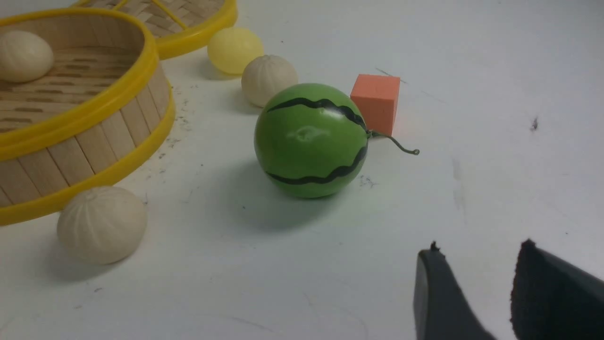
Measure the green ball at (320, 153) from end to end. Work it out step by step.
Actual size: about 7.1 cm
Edge pixels: (278, 93), (344, 186)
Size in the image = sqrt((344 - 278)^2 + (186 - 93)^2) = 114 px
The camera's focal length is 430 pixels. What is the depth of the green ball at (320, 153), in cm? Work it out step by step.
Depth = focal length * actual size / size in the image = 430 * 7.1 / 114 = 26.8 cm
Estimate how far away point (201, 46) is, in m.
0.469
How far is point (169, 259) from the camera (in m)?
0.269
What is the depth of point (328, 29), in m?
0.483
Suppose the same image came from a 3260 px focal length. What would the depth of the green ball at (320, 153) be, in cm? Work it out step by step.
Depth = focal length * actual size / size in the image = 3260 * 7.1 / 114 = 203.0 cm
